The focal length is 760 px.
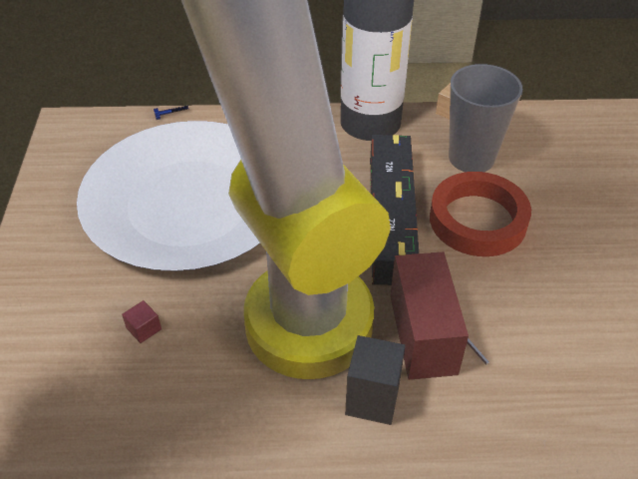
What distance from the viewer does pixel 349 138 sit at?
923 mm

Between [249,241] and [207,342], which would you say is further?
[249,241]

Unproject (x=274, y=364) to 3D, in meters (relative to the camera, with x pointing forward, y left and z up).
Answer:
(0.686, 0.040, -0.113)

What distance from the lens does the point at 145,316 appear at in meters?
0.711

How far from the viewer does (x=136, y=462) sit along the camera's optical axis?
63.9 cm

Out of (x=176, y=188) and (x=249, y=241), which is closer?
(x=249, y=241)

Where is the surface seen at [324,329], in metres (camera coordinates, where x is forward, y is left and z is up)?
(0.681, -0.005, -0.081)

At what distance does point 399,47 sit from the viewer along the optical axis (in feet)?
2.729

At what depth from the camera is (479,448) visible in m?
0.648

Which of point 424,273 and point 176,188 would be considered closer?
point 424,273

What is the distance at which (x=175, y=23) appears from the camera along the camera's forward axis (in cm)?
282.9

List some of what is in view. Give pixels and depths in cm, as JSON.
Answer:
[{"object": "plate", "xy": [166, 198], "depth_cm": 84.7}, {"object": "block", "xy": [142, 321], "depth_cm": 70.7}]

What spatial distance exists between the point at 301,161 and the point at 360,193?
7.2 centimetres

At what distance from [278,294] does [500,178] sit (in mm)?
321

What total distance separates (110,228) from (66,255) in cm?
5.3

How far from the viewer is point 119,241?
2.583ft

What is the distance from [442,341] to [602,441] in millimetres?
163

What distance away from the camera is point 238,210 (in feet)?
2.049
